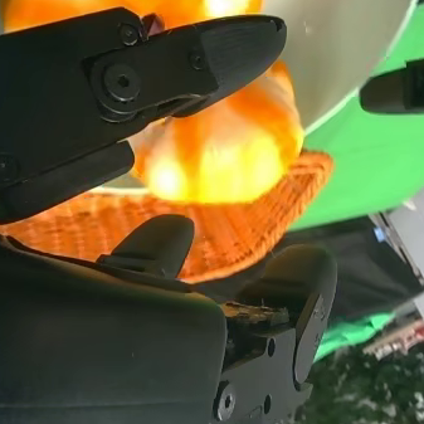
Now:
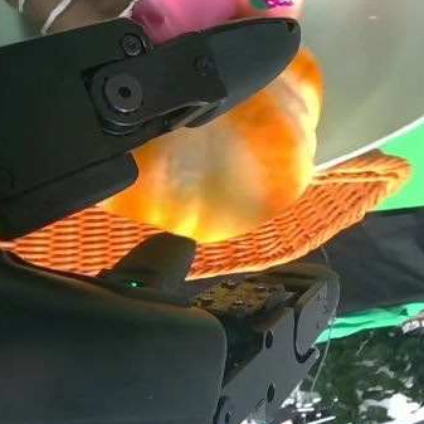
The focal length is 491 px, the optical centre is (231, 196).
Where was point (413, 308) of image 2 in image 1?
[377, 320]
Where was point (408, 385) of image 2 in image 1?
[391, 414]
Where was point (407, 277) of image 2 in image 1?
[365, 290]
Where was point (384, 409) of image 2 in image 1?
out of view
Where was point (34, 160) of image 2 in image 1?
on the gripper
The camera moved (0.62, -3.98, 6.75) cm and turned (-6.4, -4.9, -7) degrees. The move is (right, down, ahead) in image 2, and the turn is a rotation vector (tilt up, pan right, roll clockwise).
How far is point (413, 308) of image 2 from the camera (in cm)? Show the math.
Same point in image 1: (377, 320)
Lens distortion: small
Without the rotation = (377, 320) rotated by (6.4, 4.9, 7) degrees = (407, 285)
Parallax in y = 285 - 308 = -23 px
Pixels from centre = 285 - 196 = 89 px
Depth = (focal length * move down - pixels from centre * move ahead) / parallax = (491 * (-3.98) - 89 * 6.75) / (-23) = (-1954.18 - 600.75) / (-23) = -2554.93 / (-23) = 111.1 cm
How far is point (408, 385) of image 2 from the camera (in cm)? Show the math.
Same point in image 1: (391, 414)
Lens distortion: small
Without the rotation = (391, 414) rotated by (6.4, 4.9, 7) degrees = (406, 376)
Parallax in y = 376 - 385 = -9 px, too small to triangulate
Estimated depth: about 423.8 cm
